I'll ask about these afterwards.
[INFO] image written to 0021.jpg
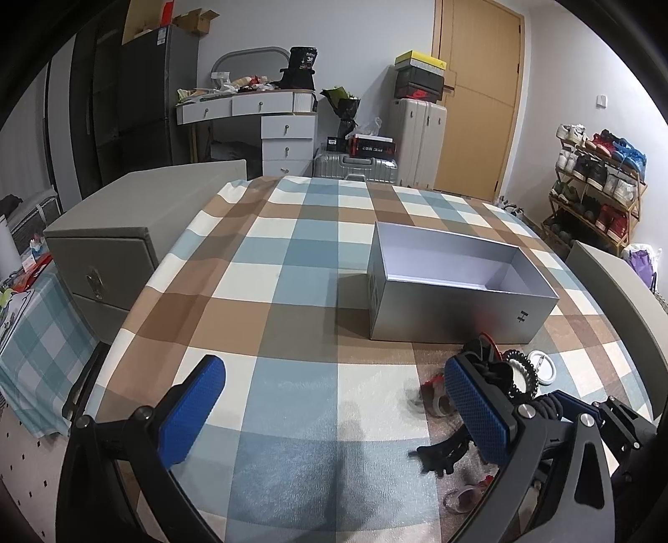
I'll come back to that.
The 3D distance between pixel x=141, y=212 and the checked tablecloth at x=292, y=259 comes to 256 mm.
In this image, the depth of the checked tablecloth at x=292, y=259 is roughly 302 mm.
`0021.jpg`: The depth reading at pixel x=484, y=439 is 65 mm.
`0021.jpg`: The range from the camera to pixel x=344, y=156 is 1294 mm.
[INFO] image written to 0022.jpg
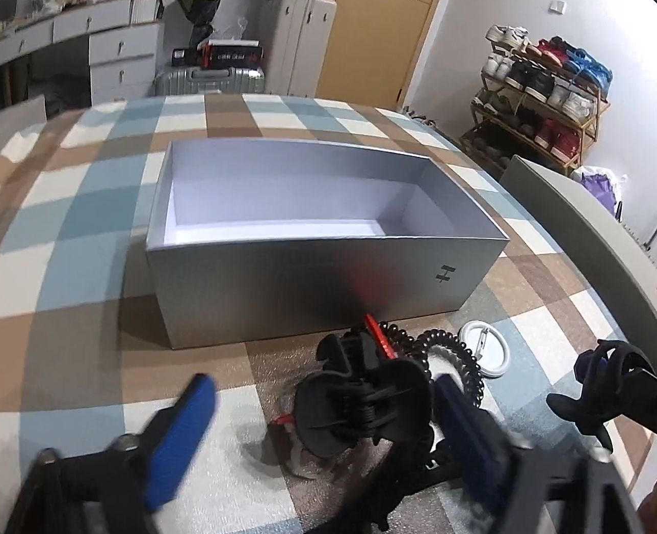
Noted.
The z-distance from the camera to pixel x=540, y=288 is 257 mm.
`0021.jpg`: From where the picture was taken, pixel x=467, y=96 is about 1503 mm away.
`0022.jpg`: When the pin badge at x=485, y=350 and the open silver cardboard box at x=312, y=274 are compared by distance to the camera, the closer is the open silver cardboard box.
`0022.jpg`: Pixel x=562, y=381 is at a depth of 179 mm.
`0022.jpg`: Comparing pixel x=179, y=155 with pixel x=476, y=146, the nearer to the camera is pixel x=179, y=155.
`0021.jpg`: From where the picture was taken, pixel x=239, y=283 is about 260 mm away.
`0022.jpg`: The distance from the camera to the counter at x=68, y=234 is 169 mm.
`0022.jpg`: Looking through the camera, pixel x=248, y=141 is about 172 mm away.
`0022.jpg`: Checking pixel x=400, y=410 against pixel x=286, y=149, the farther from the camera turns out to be pixel x=286, y=149.
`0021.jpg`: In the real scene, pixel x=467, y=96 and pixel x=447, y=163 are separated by 675 mm, point to point.
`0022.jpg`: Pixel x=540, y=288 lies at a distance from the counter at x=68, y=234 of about 408 mm.
